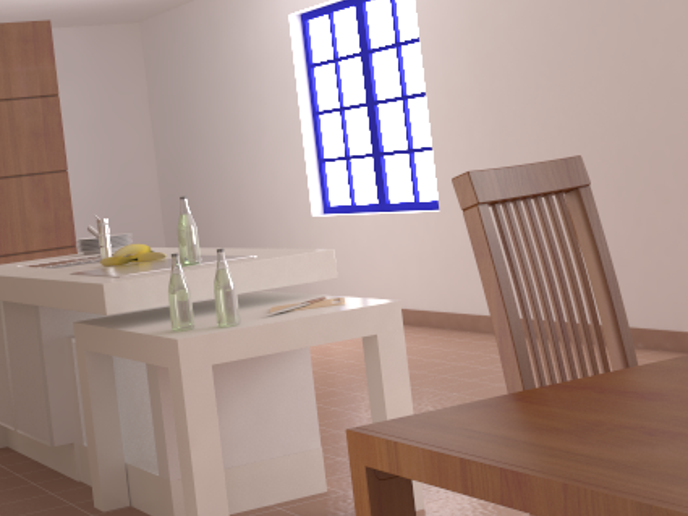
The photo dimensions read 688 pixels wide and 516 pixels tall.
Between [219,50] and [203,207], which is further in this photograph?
[203,207]

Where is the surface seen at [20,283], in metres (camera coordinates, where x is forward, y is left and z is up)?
(5.38, 1.21, -0.09)

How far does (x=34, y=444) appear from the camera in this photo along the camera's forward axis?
601 centimetres

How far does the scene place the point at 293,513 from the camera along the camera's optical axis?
4.62 metres

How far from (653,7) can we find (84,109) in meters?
6.86

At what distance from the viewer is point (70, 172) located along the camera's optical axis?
12379mm

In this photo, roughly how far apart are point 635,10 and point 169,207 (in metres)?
6.55

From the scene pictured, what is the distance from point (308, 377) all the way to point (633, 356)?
2.41 metres

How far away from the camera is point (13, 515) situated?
5.07 meters

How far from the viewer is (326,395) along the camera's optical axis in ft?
22.3

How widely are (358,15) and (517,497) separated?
7930 mm

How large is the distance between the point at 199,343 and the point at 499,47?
413cm

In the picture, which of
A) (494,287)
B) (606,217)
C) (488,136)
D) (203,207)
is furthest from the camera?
(203,207)

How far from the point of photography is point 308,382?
15.9ft

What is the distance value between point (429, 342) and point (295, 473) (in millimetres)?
3463

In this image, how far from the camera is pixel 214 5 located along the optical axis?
36.5ft

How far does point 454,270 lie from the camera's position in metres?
8.55

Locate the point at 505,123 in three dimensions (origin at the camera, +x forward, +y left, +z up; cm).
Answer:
(786, -89, 74)

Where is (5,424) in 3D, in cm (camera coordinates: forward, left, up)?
(603, 141, -69)

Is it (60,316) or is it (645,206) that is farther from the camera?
(645,206)

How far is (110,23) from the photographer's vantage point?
12448 mm

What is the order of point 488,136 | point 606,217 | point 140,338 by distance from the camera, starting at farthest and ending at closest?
point 488,136, point 606,217, point 140,338

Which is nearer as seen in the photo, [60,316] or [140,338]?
[140,338]
